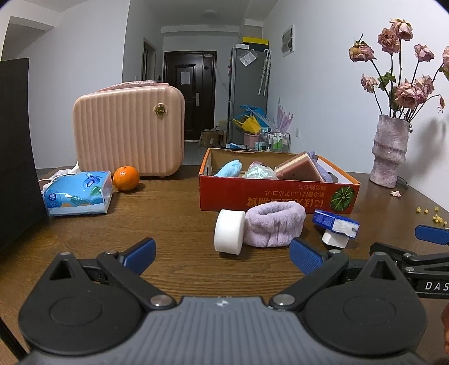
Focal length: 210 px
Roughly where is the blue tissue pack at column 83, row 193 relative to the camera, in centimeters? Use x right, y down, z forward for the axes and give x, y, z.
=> (-25.9, 1.0, 32.6)
